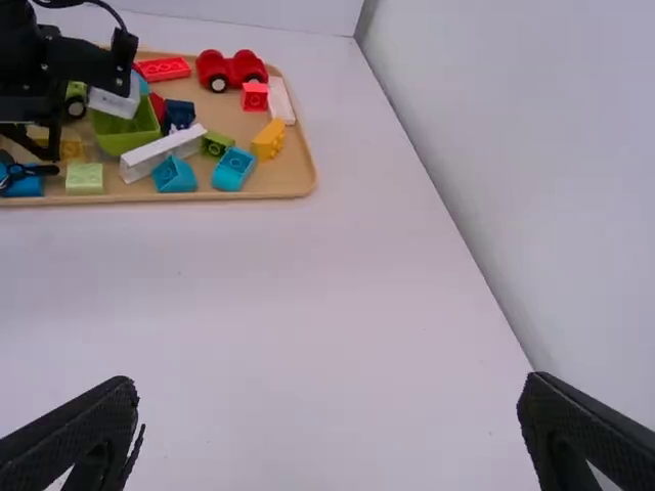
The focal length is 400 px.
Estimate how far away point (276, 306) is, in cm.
39.5
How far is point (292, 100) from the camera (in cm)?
59.6
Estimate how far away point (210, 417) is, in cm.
32.3
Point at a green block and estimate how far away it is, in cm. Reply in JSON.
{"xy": [217, 143], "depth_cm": 46.4}
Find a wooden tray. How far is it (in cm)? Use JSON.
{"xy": [288, 176], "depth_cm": 49.9}
